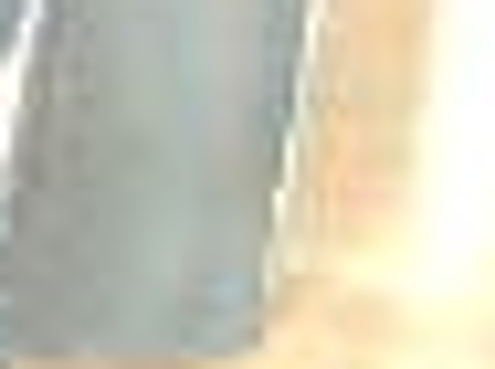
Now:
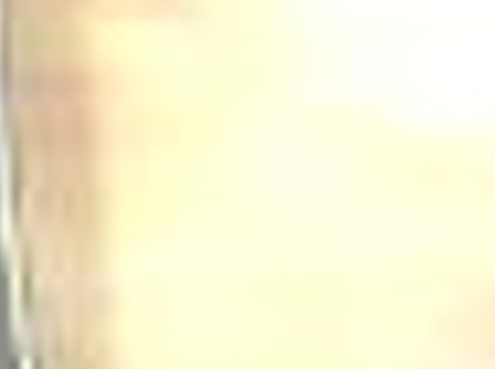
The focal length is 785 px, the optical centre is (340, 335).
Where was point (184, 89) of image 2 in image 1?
out of view
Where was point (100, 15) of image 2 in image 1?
out of view
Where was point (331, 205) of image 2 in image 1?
out of view
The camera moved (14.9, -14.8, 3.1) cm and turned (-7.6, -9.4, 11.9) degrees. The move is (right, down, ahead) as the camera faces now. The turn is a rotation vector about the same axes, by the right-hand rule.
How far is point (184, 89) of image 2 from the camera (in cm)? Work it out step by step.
Match in image 1: out of view, so can't triangulate
Estimated depth ~ 23.5 cm
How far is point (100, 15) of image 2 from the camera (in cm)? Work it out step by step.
Match in image 1: out of view, so can't triangulate
Estimated depth ~ 25.5 cm
